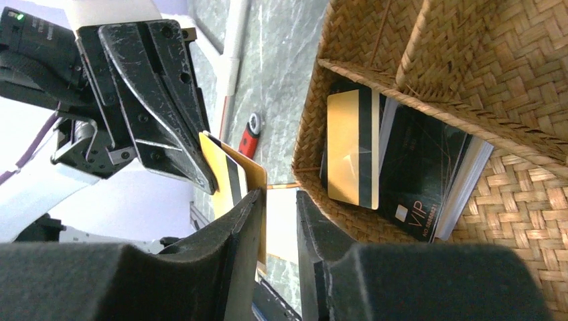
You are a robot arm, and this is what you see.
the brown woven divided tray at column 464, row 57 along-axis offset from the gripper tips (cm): 8
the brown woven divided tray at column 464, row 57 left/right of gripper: right
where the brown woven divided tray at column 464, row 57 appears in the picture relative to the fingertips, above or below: above
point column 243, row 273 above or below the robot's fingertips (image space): below
